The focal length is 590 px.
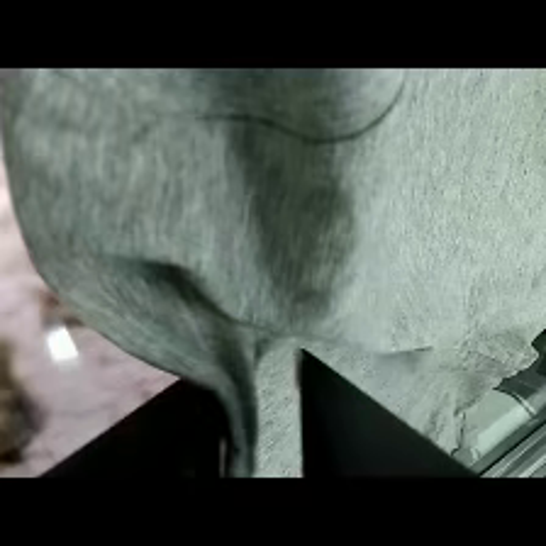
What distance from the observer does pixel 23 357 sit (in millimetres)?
126

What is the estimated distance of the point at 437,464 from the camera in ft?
0.359

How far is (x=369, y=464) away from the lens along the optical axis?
11.5 cm

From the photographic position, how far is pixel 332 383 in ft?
0.472

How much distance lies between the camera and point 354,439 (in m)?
0.123

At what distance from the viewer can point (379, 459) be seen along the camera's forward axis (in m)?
0.112

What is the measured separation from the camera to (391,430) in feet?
0.402
